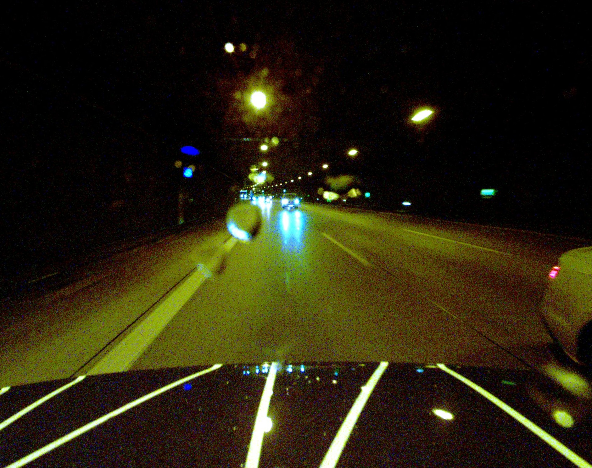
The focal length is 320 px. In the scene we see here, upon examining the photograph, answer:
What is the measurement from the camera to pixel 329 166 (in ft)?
114

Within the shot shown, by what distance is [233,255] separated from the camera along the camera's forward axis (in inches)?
367

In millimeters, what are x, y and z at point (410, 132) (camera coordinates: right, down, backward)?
(6010, -5370, -16954)

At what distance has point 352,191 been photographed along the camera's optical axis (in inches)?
1675

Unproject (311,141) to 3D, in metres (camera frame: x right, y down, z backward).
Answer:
(0.91, -5.50, -18.84)

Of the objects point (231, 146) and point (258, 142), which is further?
point (231, 146)

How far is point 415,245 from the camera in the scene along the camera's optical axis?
10186 millimetres

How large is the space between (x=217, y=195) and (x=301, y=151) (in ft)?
34.8

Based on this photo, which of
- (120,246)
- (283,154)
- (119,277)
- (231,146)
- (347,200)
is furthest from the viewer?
(347,200)

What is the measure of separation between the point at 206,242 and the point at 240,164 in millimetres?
23841

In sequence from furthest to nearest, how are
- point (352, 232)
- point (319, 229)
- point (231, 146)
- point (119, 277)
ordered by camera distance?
point (231, 146) > point (319, 229) > point (352, 232) > point (119, 277)

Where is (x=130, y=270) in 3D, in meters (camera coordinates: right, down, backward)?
(-4.04, 0.90, -7.77)

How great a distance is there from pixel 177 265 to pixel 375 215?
18428 millimetres

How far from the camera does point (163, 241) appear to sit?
12194 mm

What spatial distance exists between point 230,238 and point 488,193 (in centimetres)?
1291

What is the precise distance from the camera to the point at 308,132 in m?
16.8

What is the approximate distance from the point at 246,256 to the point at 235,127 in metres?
8.75

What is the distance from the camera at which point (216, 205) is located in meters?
29.5

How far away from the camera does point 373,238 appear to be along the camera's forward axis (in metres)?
12.4

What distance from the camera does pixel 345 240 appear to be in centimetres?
1167

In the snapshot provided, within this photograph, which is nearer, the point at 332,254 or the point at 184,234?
the point at 332,254

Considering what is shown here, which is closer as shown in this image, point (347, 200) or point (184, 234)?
point (184, 234)

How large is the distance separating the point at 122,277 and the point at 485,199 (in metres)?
17.0
